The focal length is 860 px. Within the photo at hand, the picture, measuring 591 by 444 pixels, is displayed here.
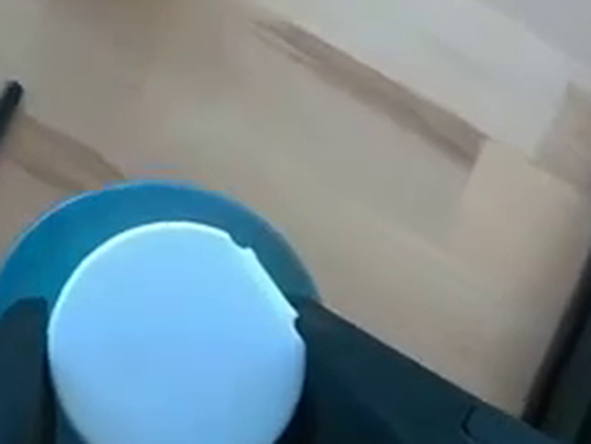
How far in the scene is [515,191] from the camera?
0.309m

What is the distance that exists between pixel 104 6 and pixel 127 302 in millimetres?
212

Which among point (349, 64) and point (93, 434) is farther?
point (349, 64)

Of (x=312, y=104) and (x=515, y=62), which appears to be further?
(x=515, y=62)

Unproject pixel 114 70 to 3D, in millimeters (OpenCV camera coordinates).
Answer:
(-59, -50, 276)

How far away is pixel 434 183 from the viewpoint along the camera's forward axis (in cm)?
30.1

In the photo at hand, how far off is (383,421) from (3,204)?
207 millimetres

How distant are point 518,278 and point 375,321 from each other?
0.051 meters

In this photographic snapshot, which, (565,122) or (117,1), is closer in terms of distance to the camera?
(117,1)

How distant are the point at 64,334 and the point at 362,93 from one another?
8.83 inches

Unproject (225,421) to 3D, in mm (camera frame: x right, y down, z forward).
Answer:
(-7, 20, 89)

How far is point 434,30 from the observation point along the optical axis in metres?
0.312

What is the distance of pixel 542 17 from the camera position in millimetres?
326

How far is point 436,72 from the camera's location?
309 millimetres

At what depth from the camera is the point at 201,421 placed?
0.089 m

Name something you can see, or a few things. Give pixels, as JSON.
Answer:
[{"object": "blue bottle", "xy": [48, 286]}]

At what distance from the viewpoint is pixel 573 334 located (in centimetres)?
29.8

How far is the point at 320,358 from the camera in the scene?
9.0 centimetres
